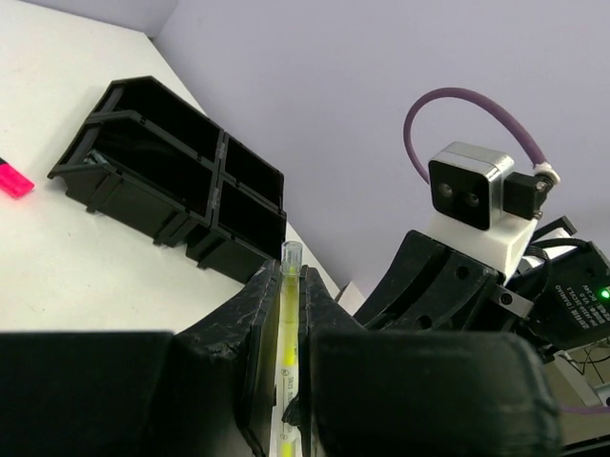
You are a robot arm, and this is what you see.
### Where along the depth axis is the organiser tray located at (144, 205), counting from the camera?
45.1 centimeters.

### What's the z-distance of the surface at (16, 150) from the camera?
42.4 centimeters.

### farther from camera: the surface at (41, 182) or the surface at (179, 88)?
The surface at (179, 88).

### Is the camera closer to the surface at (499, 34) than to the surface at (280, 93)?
Yes.

